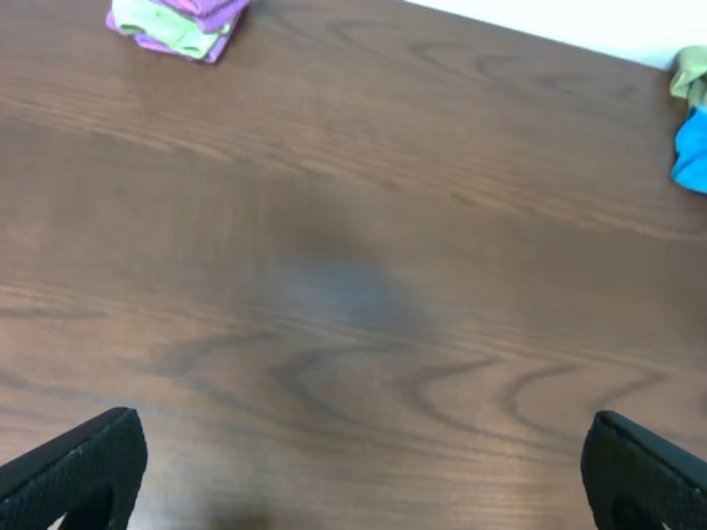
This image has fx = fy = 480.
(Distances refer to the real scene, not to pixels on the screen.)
(1) Give an estimate of the distance between the spot at (383, 298) and the spot at (214, 281). No need to be exact. Tell me briefly.
Solution: Around 159 mm.
(2) Under 300 mm from the camera, the spot at (214, 281)? (Y/N)
Solution: N
(3) Does the spot at (538, 109) appear closer to the camera than the spot at (383, 298) in this picture? (Y/N)
Solution: N
(4) I'd like the distance from the camera to the spot at (221, 196). No need to be exact. Tell me briefly.
Solution: 476 mm.
